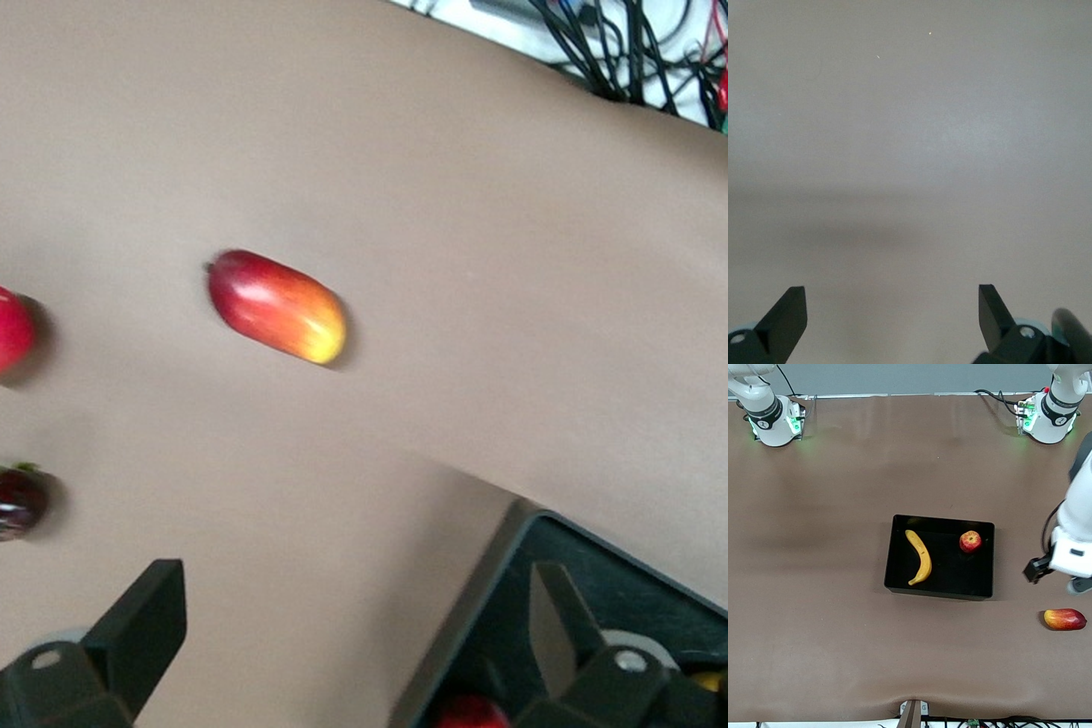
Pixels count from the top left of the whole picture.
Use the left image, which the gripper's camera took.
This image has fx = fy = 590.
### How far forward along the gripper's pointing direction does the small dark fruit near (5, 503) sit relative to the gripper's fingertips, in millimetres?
Roughly 293 mm

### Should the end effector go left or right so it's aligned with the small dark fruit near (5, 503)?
Left

